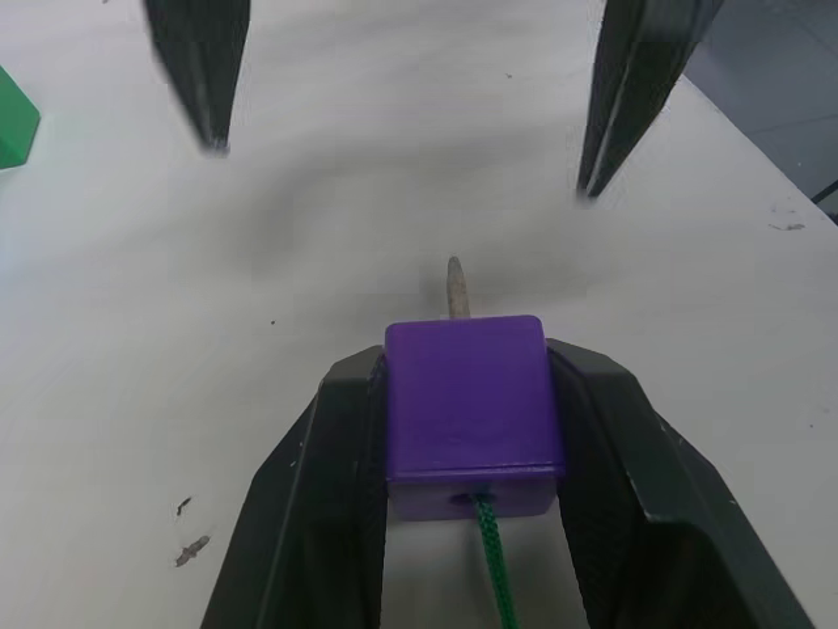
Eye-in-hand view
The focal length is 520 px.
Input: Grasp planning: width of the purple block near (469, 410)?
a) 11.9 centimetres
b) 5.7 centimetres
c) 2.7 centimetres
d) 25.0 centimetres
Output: c
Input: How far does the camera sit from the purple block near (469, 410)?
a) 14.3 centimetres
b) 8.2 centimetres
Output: b
